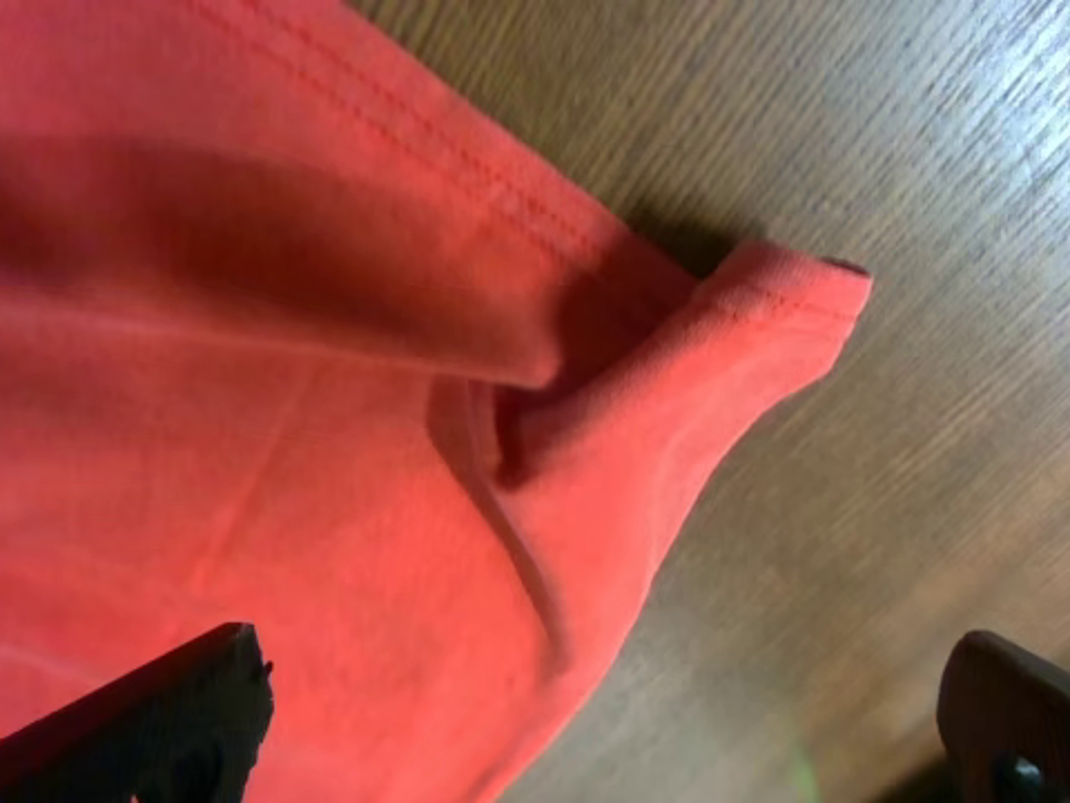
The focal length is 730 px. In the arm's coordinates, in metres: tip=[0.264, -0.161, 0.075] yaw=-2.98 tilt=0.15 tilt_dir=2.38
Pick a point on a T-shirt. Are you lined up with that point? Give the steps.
T-shirt: at (326, 398)
Spot straight below the gripper: (572, 360)
Error right in the image ~ -0.057 m
Error up in the image ~ -0.008 m
Image right, in the arm's axes = (cos(yaw), sin(yaw)) = (cos(-2.98), sin(-2.98)) = (-0.987, -0.161)
Image up, in the arm's axes = (-sin(yaw), cos(yaw)) = (0.161, -0.987)
Move = error right * image right + error up * image up = -0.057 * (-0.987, -0.161) + (-0.008) * (0.161, -0.987) = (0.055, 0.017) m
New position = tip + move = (0.264, -0.161) + (0.055, 0.017) = (0.319, -0.144) m
Distance to move = sqrt(0.055**2 + 0.017**2) = 0.058 m
Lined up (within 0.02 m)? 0.058 >= 0.02, so no
